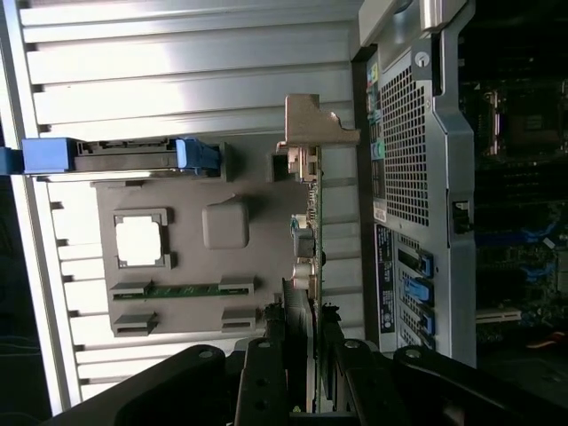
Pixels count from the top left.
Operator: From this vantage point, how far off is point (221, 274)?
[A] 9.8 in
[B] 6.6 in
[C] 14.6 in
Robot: C
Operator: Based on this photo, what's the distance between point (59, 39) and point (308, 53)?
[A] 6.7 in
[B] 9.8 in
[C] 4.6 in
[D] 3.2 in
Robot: B
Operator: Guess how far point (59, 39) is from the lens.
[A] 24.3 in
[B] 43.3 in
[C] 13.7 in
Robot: C
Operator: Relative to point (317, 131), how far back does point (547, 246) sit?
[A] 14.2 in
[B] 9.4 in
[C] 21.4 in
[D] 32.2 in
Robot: B
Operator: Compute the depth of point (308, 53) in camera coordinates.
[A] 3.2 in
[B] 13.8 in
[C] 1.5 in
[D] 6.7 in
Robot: B
